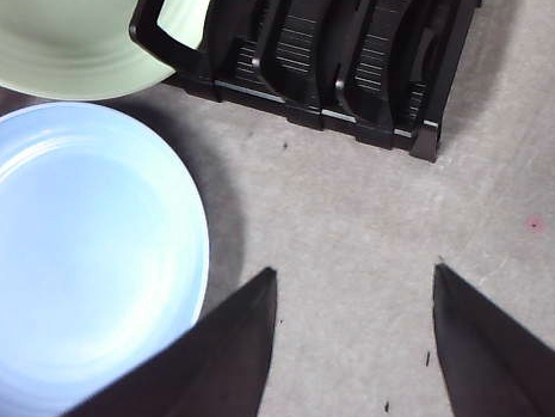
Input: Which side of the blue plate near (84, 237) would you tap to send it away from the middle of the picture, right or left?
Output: right
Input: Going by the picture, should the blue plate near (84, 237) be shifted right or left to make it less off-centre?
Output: right
